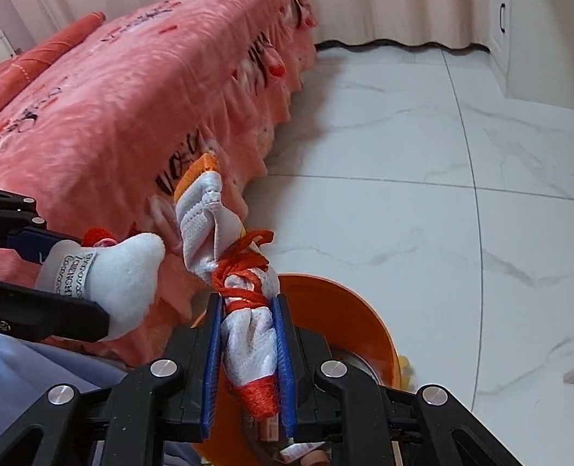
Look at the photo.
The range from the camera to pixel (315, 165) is 100.1 centimeters.
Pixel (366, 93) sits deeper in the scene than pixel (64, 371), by 89.2 centimeters.
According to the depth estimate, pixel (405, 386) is 57.5 centimeters from the camera.
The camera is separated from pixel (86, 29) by 120.7 centimeters.
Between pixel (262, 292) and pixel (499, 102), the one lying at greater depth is pixel (499, 102).
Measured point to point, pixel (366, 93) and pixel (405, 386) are 105.2 centimeters apart.
